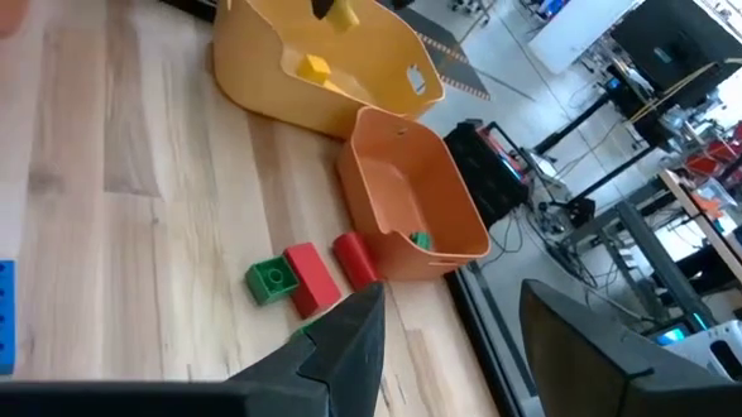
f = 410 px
> If I want to set a napkin beside the blue block @ (9, 276) on the side facing the small green block @ (271, 278), which side of the blue block @ (9, 276) is that in the image, left or right?
right
> Sweeping the blue block @ (9, 276) closer to the small green block @ (271, 278): fingers go on which side of the blue block @ (9, 276), left or right, in the camera view?
left
